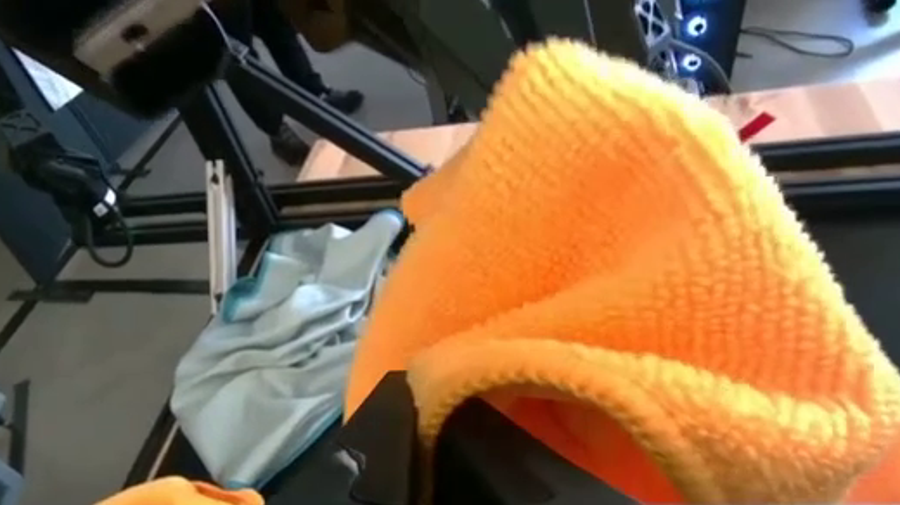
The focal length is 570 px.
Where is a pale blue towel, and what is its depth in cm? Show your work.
Position in the image: (262, 370)
Endpoints: (207, 467), (379, 213)
Apparent size = √((379 − 207)² + (467 − 213)²) = 307 px
True size ≈ 27.7 cm
Depth = focal length × true size ÷ apparent size = 570 × 27.7 ÷ 307 = 51.4 cm
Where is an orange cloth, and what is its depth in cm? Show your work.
Position in the image: (165, 497)
Endpoints: (115, 496), (258, 496)
Apparent size = 258 − 115 = 143 px
True size ≈ 9.4 cm
Depth = focal length × true size ÷ apparent size = 570 × 9.4 ÷ 143 = 37.5 cm
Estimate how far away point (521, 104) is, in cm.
9.4
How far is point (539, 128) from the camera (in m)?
0.092
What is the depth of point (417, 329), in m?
0.112
